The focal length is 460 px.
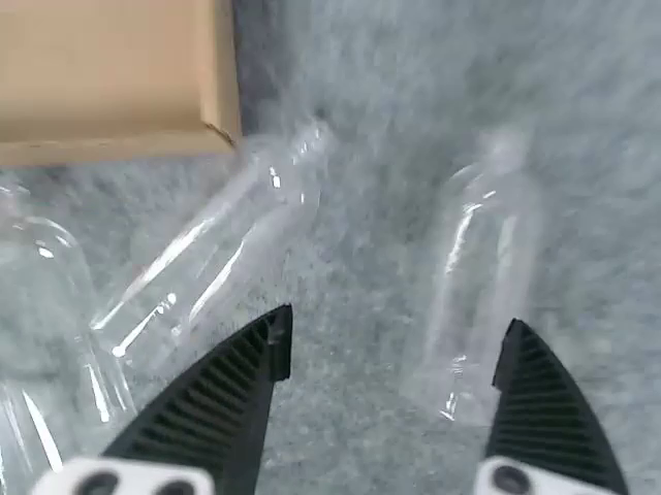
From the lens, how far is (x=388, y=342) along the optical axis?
0.697ft

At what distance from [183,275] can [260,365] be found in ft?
0.37

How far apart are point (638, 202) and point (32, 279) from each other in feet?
0.91

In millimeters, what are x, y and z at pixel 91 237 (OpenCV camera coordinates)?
(-110, -5, 207)

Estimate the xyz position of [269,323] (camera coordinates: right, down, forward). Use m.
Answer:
(-0.018, 0.019, 0.120)

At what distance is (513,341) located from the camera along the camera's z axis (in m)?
0.11

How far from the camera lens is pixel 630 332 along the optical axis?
218 mm

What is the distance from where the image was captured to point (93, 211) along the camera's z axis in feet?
0.68

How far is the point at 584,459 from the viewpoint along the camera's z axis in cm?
7.9

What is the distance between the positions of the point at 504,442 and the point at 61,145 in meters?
0.18

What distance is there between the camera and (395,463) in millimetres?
214

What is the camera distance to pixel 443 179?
21.3 centimetres

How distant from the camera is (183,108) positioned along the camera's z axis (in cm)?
20.8

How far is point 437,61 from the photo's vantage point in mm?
214

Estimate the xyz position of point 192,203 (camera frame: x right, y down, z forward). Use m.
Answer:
(-0.066, -0.020, 0.208)

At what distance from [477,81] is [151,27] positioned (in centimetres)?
14.9

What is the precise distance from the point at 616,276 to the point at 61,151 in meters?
0.24

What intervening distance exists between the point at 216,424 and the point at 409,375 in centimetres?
13.6
